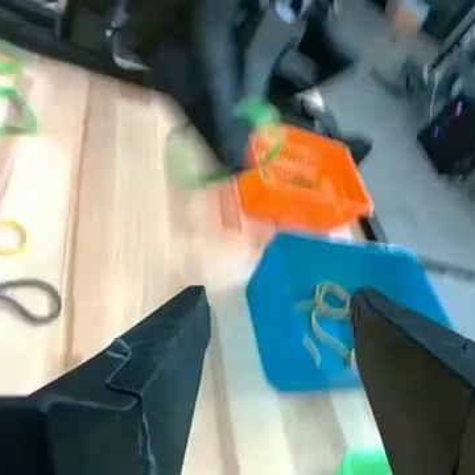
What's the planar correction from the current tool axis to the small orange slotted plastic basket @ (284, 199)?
right by 2.9 cm, down by 7.0 cm
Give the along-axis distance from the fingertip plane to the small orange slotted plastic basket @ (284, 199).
roughly 33.8 cm
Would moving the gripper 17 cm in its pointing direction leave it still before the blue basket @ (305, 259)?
yes
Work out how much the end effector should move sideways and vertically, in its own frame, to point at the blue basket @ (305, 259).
right by 4.5 cm, down by 11.2 cm
